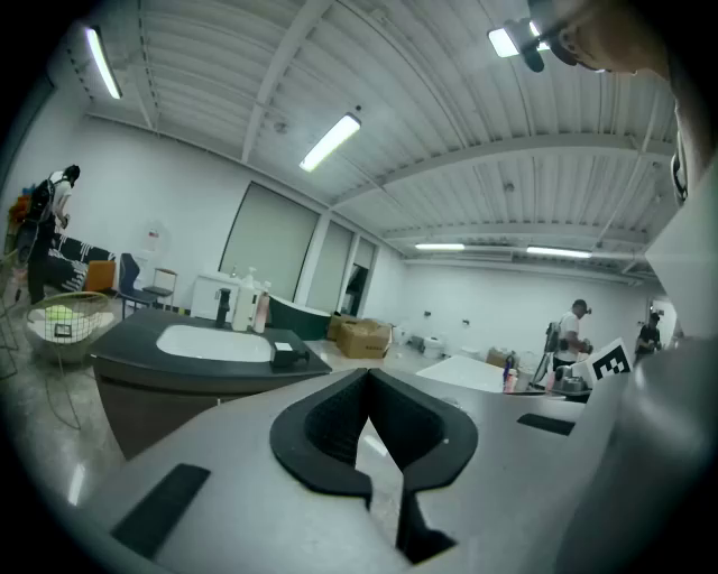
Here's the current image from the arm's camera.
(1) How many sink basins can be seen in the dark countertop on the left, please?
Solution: One basin
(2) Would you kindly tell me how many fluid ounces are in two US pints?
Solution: Two US pints contain 32 US fluid ounces.
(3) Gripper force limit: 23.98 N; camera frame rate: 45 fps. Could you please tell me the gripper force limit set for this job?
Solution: 23.98 N
(4) Who is nearer to the camera, the dark faucet near 222,306 or the surface at 515,332?
Solution: The dark faucet near 222,306
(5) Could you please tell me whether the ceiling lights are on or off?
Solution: The ceiling lights are on.
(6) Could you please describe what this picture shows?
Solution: A wide-angle view past a gripper shows a bright white room with a sink counter, chairs, cardboard boxes and a few people in the background.
